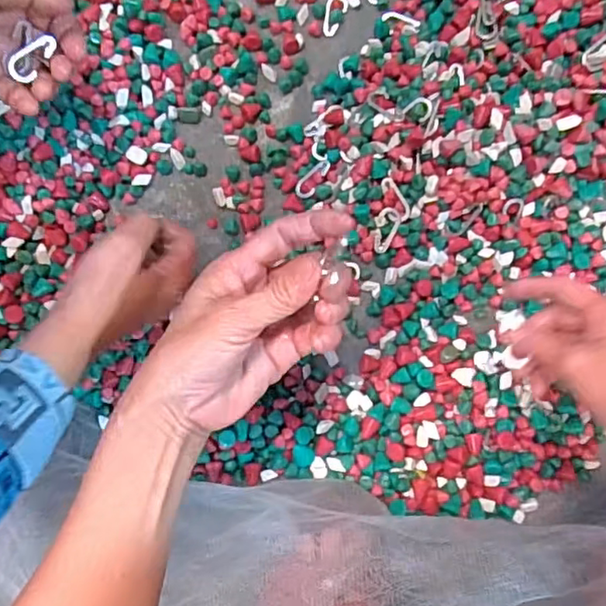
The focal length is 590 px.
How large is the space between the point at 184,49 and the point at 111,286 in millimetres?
263

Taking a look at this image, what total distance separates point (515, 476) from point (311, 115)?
33.7cm

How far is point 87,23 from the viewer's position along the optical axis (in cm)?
49.1

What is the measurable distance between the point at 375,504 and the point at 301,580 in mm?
79

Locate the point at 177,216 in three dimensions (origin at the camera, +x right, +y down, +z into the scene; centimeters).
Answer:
(-10.7, -7.3, 50.6)

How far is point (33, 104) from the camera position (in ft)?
1.303

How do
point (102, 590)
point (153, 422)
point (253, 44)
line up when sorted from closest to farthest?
point (102, 590)
point (153, 422)
point (253, 44)

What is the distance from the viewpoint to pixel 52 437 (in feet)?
1.053

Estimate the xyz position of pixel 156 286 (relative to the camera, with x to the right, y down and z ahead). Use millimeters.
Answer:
(-94, -11, 383)

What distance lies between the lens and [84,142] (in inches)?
19.90

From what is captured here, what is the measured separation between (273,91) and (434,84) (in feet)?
0.443

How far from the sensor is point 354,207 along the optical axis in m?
0.485

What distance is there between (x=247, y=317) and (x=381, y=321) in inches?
8.35

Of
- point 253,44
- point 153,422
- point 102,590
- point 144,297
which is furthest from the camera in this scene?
point 253,44

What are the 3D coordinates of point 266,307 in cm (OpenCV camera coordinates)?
(-1.9, 0.2, 30.1)

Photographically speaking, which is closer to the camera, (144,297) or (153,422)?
(153,422)

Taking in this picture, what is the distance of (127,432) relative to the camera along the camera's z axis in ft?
0.995

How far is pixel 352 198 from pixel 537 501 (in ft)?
0.909

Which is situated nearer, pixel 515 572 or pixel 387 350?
pixel 515 572

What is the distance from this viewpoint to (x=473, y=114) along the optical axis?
46.3cm

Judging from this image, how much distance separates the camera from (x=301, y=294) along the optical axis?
0.994 ft

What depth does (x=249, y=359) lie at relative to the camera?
0.327 metres

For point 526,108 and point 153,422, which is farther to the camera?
point 526,108
